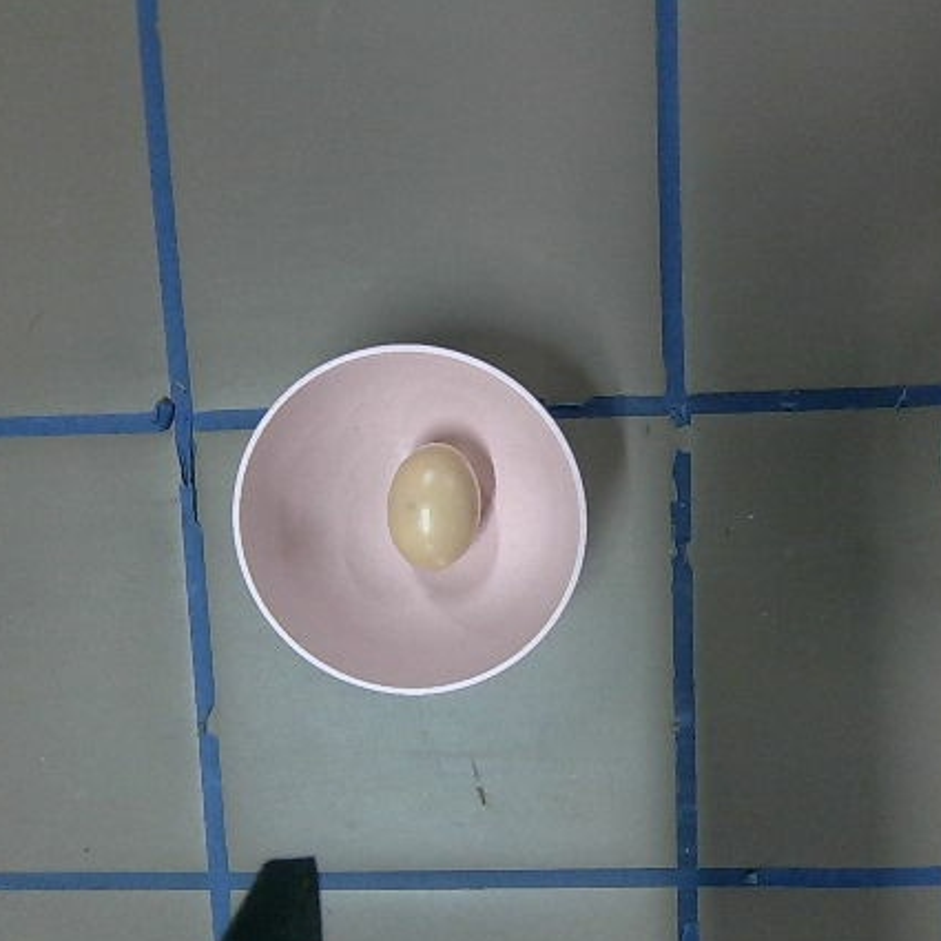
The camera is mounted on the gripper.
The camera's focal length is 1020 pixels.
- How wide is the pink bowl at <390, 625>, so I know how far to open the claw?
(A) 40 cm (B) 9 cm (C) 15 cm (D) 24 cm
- (C) 15 cm
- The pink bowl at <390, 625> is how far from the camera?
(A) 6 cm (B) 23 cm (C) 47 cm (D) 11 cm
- (C) 47 cm
